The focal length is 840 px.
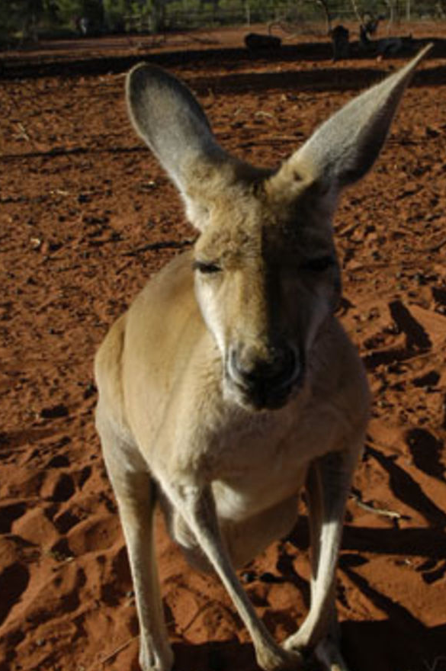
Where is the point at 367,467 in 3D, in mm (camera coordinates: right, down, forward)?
(576, 522, 3346)

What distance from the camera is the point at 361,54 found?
16.5 meters

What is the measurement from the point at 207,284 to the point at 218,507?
0.66 m

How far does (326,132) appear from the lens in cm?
213

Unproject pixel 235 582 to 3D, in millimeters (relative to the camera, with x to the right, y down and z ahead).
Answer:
(34, 631, 2182)

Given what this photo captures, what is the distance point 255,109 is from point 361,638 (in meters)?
8.76

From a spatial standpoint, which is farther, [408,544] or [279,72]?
[279,72]

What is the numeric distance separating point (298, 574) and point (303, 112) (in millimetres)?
7899

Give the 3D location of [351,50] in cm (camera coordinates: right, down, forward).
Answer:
(263, -585, 1707)

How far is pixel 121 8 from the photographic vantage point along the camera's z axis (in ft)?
132

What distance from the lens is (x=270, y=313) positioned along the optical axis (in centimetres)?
181

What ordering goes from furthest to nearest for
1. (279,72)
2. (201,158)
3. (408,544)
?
(279,72) → (408,544) → (201,158)

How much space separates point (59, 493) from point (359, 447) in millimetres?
1524

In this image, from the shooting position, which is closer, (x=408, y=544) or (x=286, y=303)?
(x=286, y=303)

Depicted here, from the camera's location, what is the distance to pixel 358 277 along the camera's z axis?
4.99 m

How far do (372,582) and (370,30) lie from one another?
761 inches

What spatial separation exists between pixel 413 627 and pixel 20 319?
3114mm

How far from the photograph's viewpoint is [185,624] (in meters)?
2.79

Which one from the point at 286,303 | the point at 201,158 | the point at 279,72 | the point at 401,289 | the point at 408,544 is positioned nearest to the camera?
the point at 286,303

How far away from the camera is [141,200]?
6922mm

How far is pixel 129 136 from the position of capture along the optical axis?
9.73 meters

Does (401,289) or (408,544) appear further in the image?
(401,289)

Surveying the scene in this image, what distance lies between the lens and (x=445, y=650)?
2.52 metres
